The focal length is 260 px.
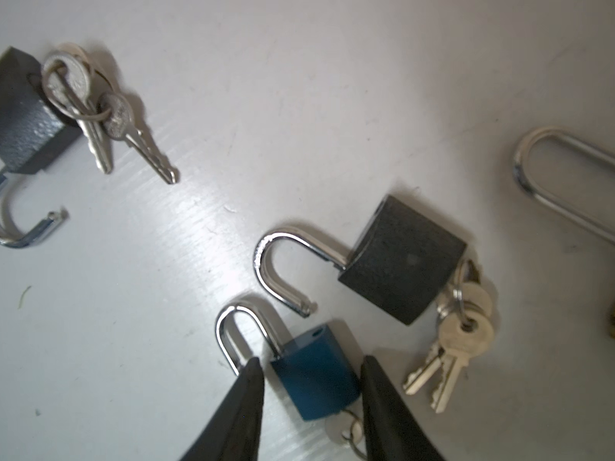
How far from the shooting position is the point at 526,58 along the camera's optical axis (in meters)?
0.08

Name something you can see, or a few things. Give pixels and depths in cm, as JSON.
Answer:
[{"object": "key", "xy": [336, 433], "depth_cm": 10.2}, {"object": "blue padlock", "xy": [313, 375], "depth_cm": 9.0}, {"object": "grey padlock", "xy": [401, 259], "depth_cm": 7.9}]

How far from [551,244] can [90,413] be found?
0.629 ft

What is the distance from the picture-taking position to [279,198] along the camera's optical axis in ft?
0.31

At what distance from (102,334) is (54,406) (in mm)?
41

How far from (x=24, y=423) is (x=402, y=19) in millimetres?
219

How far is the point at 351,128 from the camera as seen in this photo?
9.0 cm

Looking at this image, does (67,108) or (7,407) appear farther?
(7,407)

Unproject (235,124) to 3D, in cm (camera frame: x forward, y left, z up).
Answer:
(9.5, 2.7, 3.7)

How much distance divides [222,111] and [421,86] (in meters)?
0.07

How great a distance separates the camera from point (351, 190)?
0.302 ft

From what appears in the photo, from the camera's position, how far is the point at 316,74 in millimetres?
90

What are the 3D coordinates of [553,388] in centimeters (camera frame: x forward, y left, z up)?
(9.0, -8.6, -5.2)

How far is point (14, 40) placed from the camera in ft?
0.34

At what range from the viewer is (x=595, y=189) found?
82mm

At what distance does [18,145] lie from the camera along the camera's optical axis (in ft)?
0.32

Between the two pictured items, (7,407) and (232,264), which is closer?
(232,264)
